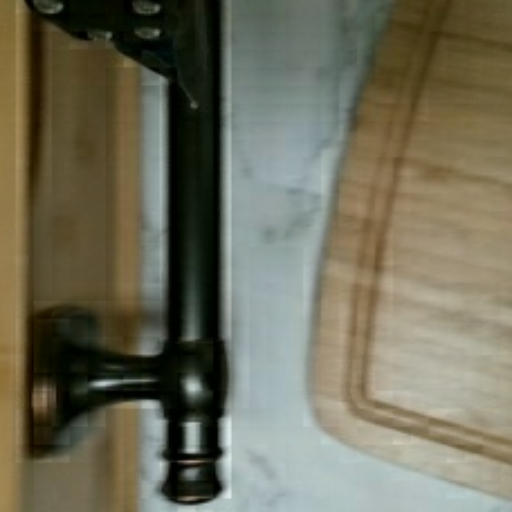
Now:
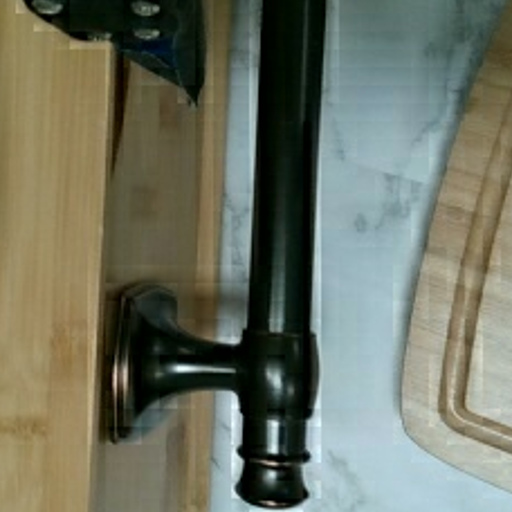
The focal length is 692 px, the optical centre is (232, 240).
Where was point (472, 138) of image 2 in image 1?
[361, 151]
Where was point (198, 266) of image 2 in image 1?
[118, 286]
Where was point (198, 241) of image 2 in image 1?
[116, 260]
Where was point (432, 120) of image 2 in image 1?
[326, 137]
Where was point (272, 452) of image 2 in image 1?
[190, 451]
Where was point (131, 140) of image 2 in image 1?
[43, 172]
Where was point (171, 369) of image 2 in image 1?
[96, 385]
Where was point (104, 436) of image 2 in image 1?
[32, 454]
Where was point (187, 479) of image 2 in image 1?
[119, 487]
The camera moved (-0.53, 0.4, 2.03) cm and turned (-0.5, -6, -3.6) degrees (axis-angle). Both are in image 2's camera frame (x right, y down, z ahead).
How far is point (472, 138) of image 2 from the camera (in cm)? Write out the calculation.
In image 1: (361, 151)
Lens distortion: small
Without the rotation = (361, 151) rotated by (0.5, 6, 3.6) degrees = (444, 153)
Disparity in x = 444 − 472 = -28 px
Pixels from centre = 444 − 232 = 212 px
Depth = (focal length × move right − pixels from centre × move ahead) ÷ disparity = (692 × (-0.53) − 212 × 2.03) ÷ (-28) = (-366.76 − 430.36) ÷ (-28) = -797.12 ÷ (-28) = 28.5 cm
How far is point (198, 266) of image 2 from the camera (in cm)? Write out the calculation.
In image 1: (118, 286)
Lens distortion: small
Without the rotation = (118, 286) rotated by (0.5, 6, 3.6) degrees = (189, 275)
Disparity in x = 189 − 198 = -9 px, too small to triangulate
Depth by eye ≈ 30.1 cm
